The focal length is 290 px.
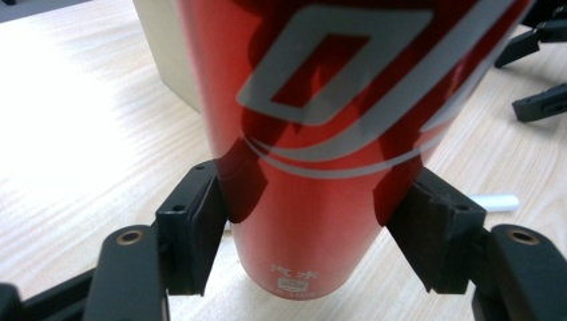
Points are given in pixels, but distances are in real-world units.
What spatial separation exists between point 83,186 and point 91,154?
2.9 cm

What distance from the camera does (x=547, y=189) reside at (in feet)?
0.72

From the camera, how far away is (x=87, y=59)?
11.49 inches

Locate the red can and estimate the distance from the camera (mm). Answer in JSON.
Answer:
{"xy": [321, 134], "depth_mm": 48}

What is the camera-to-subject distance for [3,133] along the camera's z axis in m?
0.22

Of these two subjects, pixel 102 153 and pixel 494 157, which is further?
pixel 494 157

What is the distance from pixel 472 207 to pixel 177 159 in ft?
0.63

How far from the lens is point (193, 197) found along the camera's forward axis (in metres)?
0.07

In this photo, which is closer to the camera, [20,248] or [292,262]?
[292,262]

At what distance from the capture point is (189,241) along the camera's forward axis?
69 mm

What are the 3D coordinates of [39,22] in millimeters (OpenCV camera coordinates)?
(-284, -162, 336)

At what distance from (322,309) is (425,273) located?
9.5 cm

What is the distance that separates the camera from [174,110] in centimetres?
25.0

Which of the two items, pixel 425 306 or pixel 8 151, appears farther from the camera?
pixel 8 151

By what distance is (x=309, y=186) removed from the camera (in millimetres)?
58

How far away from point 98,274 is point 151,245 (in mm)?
11

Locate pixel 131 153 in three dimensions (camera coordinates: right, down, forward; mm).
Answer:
(-114, -6, 217)

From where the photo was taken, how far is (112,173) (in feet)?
0.67
